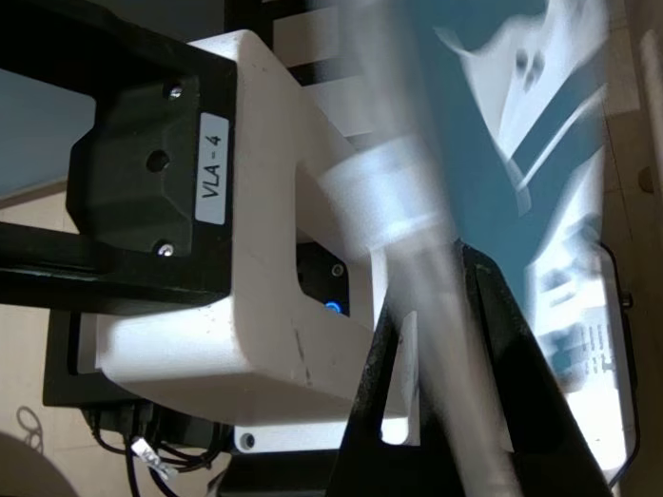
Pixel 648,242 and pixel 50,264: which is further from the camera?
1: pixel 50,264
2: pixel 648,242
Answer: 2
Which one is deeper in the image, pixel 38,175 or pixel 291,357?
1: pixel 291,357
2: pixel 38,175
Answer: 2
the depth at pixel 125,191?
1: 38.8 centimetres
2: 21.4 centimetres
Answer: 2
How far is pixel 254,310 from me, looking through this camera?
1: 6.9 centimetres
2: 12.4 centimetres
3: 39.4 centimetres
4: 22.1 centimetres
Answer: 4
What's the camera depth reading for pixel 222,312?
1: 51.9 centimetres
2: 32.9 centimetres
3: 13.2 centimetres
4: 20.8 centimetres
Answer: 4
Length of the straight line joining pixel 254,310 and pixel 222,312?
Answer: 1.6 centimetres
